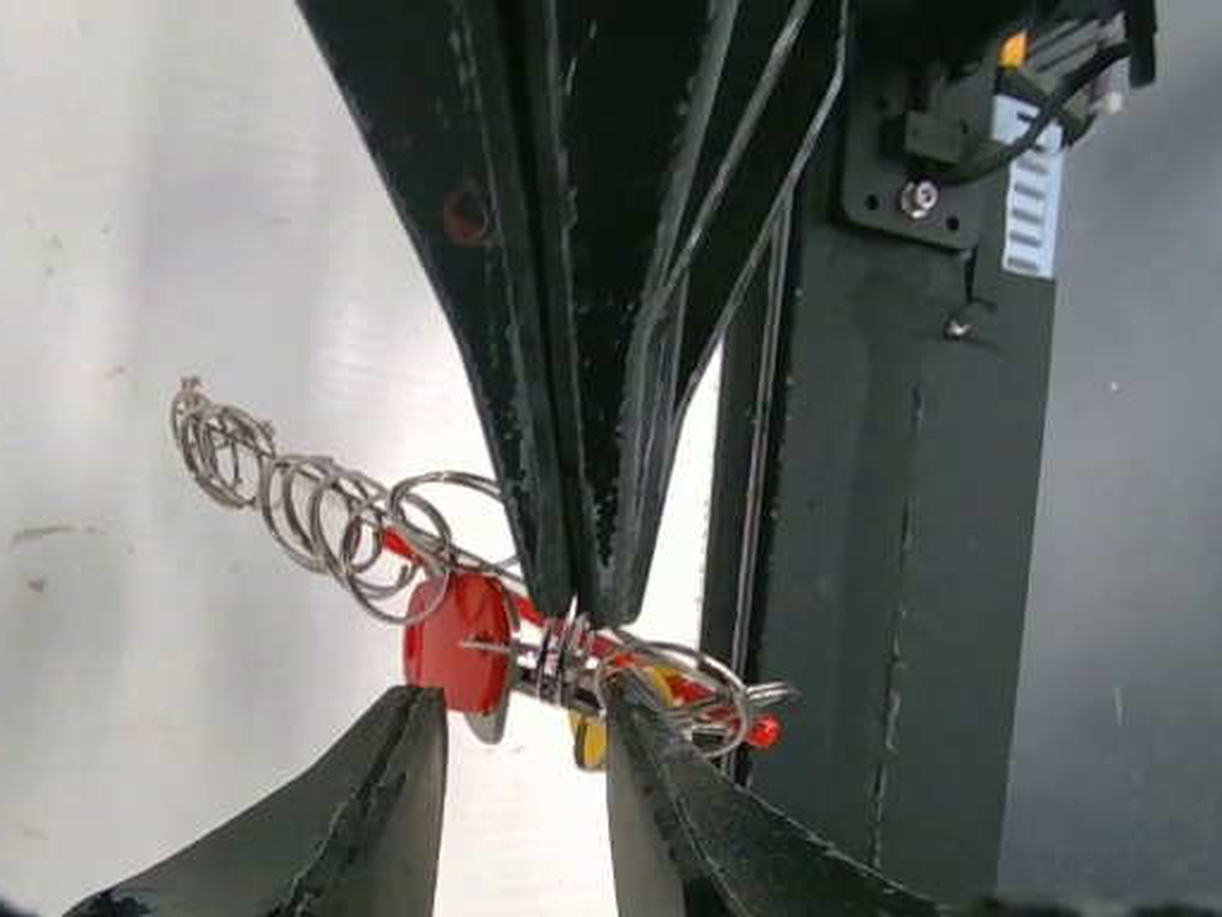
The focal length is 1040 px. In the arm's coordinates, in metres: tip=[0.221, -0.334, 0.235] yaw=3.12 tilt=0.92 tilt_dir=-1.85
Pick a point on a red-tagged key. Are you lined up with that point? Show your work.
Red-tagged key: at (473, 691)
Going straight down, the gripper lands at: (506, 704)
Offset right in the picture ~ -0.004 m
Offset up in the picture ~ 0.002 m
Picture right, in the arm's axes = (cos(yaw), sin(yaw)) = (cos(3.12), sin(3.12)) = (-1.000, 0.022)
Picture up, in the arm's axes = (-sin(yaw), cos(yaw)) = (-0.022, -1.000)
Move = offset right * picture right + offset up * picture up = -0.004 * (-1.000, 0.022) + 0.002 * (-0.022, -1.000) = (0.004, -0.002) m
Goal = tip + move = (0.221, -0.334) + (0.004, -0.002) = (0.225, -0.336) m
Distance to move = sqrt(0.004**2 + (-0.002)**2) = 0.004 m
Lined up (within 0.02 m)? 0.004 < 0.02, so yes
